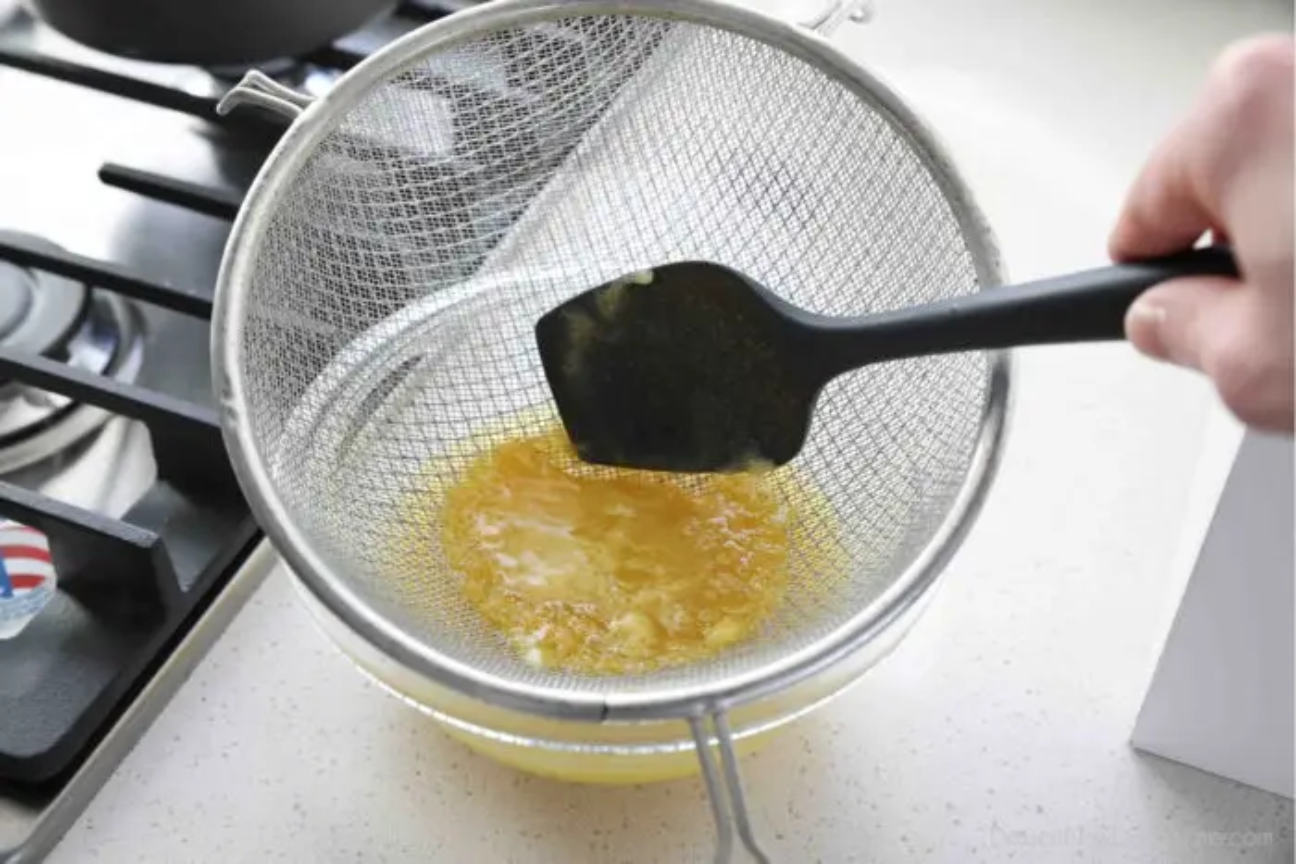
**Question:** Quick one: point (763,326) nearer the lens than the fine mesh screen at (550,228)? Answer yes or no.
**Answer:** yes

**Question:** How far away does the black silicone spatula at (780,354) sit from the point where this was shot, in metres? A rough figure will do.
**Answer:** The black silicone spatula at (780,354) lies at roughly 0.51 metres from the camera.

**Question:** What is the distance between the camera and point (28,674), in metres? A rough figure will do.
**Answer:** Looking through the camera, point (28,674) is about 0.51 metres away.

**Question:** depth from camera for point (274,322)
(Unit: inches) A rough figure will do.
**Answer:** The estimated depth of point (274,322) from the camera is 21 inches.

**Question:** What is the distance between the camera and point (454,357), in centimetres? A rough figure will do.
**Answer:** Point (454,357) appears at a camera distance of 58 centimetres.

